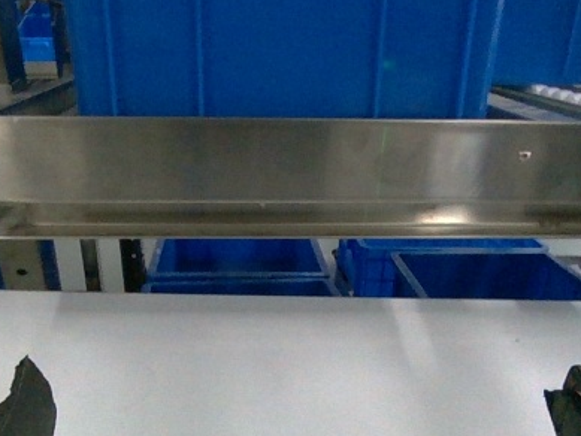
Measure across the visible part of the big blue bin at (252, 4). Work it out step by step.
Physical size ≈ 33.0 cm
Opposite edges: (65, 3), (501, 7)
Apparent size = √((501 − 65)² + (7 − 3)²) = 436 px
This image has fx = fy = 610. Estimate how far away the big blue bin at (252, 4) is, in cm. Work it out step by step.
Depth = focal length × physical size / apparent size = 610 × 33.0 / 436 = 46.2 cm
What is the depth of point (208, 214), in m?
0.516
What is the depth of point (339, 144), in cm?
47.3
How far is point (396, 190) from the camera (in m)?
0.493
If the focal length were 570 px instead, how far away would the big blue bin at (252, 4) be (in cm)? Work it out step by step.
Depth = focal length × physical size / apparent size = 570 × 33.0 / 436 = 43.1 cm
